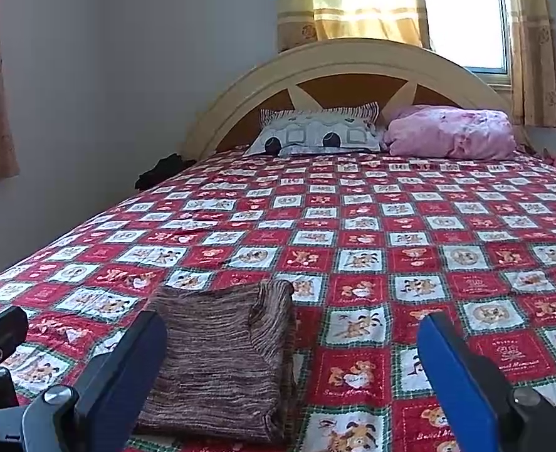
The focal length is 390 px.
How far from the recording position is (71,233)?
3.138ft

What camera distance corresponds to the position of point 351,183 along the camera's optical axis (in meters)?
1.160

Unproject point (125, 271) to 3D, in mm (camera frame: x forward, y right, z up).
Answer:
(673, -283, -86)

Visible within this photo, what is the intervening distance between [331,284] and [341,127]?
3.944 ft

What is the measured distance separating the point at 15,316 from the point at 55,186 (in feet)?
6.055

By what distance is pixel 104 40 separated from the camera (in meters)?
1.985

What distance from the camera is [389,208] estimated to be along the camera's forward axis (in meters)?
0.911

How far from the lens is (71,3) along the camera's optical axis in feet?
5.397

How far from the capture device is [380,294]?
540 mm

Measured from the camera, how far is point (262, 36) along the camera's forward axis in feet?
6.249

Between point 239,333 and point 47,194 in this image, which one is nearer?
point 239,333

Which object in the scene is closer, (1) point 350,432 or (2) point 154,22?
(1) point 350,432

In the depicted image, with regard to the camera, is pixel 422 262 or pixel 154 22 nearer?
pixel 422 262

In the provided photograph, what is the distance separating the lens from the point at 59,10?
1.566 metres

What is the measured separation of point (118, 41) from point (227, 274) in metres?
2.067

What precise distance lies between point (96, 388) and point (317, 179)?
1147 millimetres

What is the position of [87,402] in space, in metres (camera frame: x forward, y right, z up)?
(0.078, -0.046, -0.043)
